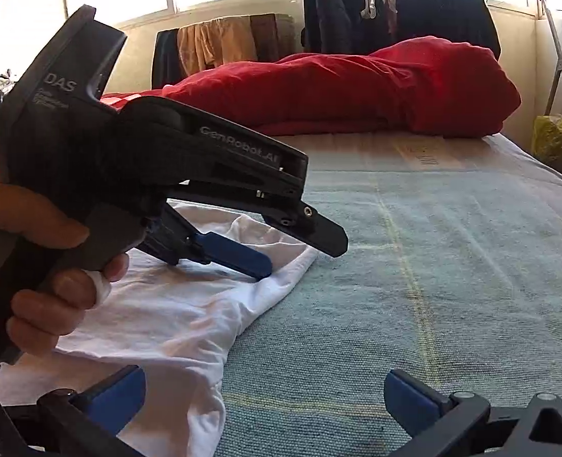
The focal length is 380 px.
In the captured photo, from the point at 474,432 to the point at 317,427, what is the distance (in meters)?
0.088

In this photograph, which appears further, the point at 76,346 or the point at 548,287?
the point at 548,287

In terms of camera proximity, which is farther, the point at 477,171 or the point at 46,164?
the point at 477,171

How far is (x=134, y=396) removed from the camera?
0.358 feet

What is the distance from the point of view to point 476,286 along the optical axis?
22.3 centimetres

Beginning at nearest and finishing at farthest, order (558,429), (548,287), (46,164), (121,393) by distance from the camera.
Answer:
1. (558,429)
2. (121,393)
3. (46,164)
4. (548,287)

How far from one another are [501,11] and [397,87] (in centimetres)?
206.3

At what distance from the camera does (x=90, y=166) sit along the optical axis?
150 millimetres

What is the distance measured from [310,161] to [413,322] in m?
0.334

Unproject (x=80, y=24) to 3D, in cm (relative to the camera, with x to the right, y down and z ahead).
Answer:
(-9.3, -10.2, 14.5)

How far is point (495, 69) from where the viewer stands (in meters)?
0.553

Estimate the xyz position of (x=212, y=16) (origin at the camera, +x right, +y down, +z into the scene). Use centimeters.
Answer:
(-40.7, -134.9, 209.2)

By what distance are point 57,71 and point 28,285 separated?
0.308ft

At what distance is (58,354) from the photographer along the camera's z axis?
17.5cm

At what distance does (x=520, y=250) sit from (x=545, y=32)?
236.2 centimetres

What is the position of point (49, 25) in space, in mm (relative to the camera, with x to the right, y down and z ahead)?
(-1532, -1462, 1965)

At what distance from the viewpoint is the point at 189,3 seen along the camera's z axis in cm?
209.7

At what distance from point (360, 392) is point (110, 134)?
0.159 meters

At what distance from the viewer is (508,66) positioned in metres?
1.938

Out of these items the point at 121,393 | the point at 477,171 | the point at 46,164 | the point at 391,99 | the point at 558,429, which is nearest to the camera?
the point at 558,429

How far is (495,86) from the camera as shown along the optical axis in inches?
21.87

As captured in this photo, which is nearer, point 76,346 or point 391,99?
point 76,346

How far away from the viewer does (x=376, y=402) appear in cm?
15.2
